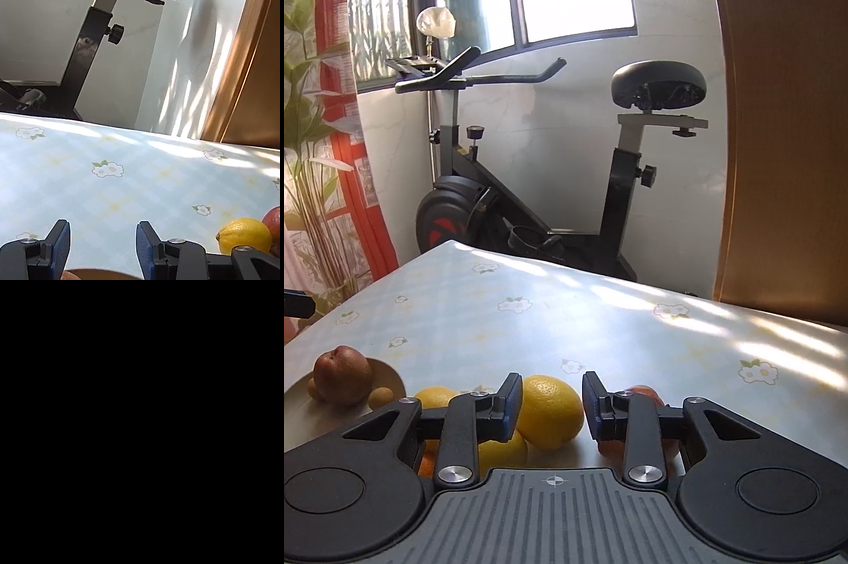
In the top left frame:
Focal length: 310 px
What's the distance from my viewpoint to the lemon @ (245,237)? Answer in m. Close to 0.310 m.
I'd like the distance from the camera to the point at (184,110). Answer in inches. The camera is 32.3 in from the point at (184,110).
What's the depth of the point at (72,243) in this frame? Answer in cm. Depth: 30.8 cm.
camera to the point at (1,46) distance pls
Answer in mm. That's 993 mm.
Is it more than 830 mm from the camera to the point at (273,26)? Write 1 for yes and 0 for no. 0
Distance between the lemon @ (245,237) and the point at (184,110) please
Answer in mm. They're about 542 mm apart.
